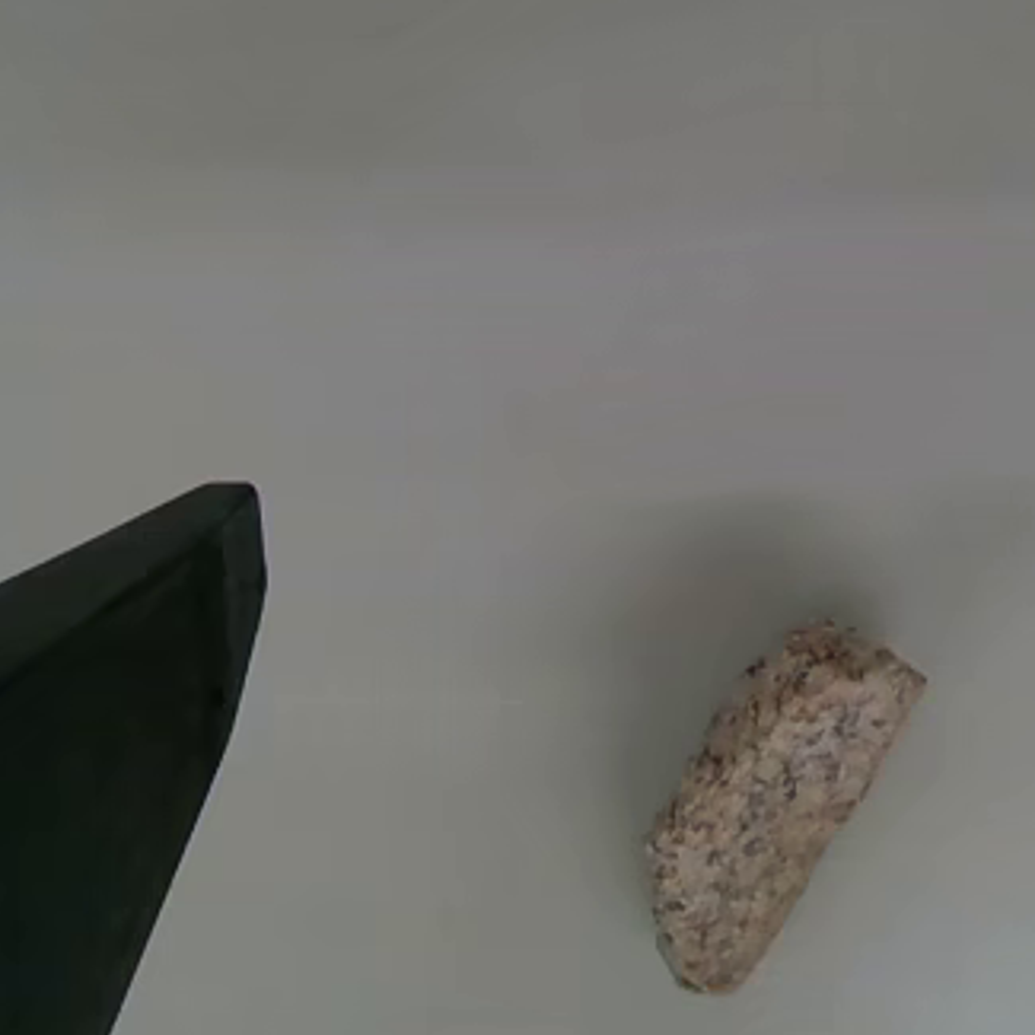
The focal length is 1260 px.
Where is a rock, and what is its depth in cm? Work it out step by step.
Pixel: (794, 749)
Edge pixels: (664, 954), (863, 639)
Size in pixels = √((863 − 664)² + (954 − 639)²) = 373 px
Actual size ≈ 5.9 cm
Distance = focal length × actual size / size in pixels = 1260 × 5.9 / 373 = 19.9 cm
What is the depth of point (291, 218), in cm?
24.2
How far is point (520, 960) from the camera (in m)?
0.228
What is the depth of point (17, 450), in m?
0.245
